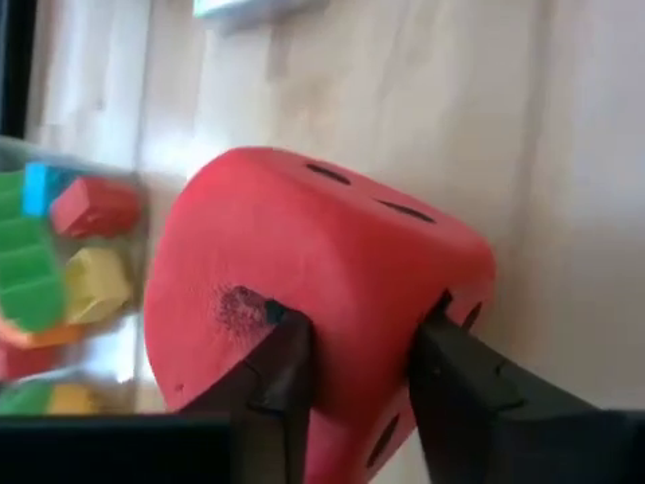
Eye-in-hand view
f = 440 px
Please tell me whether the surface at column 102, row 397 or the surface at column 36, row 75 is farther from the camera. The surface at column 36, row 75
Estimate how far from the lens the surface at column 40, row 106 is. 30.6 centimeters
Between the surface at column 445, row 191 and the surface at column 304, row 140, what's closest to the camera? The surface at column 445, row 191
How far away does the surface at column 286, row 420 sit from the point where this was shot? 6.2 centimeters
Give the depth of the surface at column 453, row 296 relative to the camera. 10.0 centimeters
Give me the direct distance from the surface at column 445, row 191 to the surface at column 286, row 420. 11.9 centimeters
